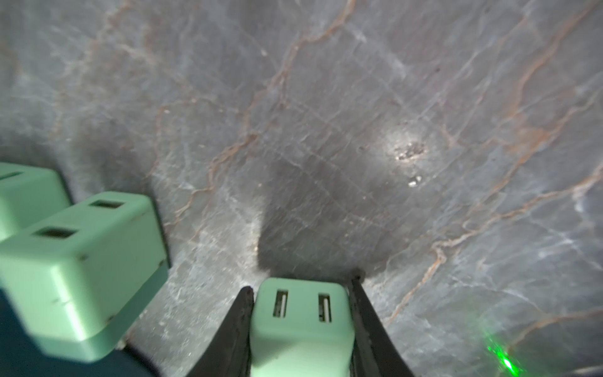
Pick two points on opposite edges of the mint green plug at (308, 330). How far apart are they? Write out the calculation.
True span ≈ 3.8 cm
Edge pixels: (249, 326), (355, 334)
Span in the image = √((355 − 249)² + (334 − 326)²) = 106 px
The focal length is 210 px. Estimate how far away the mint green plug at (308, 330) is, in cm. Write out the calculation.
Depth = focal length × true span / span in the image = 210 × 3.8 / 106 = 7.5 cm
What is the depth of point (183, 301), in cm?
12.4
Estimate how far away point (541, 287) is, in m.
0.092
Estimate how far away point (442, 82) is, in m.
0.067
